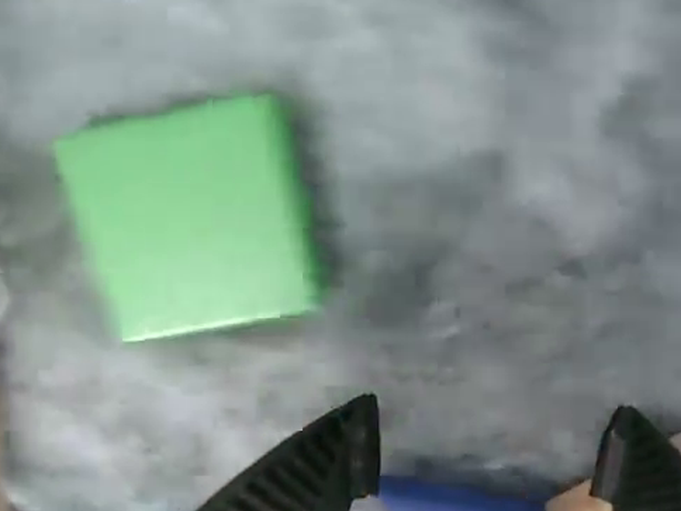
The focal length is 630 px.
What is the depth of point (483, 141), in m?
0.11
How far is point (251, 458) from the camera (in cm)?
12.9
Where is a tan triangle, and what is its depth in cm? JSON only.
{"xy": [573, 508], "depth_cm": 12.8}
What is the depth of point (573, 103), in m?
0.10
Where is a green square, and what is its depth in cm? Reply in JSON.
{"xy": [192, 204], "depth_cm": 10.3}
